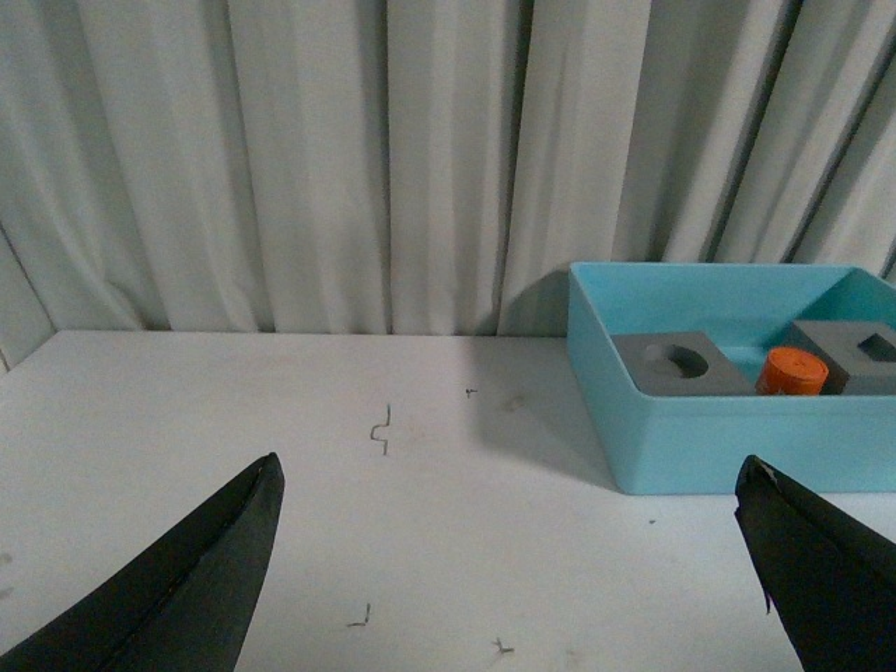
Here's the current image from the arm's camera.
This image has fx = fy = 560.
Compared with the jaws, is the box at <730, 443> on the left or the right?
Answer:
right
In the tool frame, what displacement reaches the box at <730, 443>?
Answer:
right: 0.199 m, down: 0.198 m and forward: 0.240 m
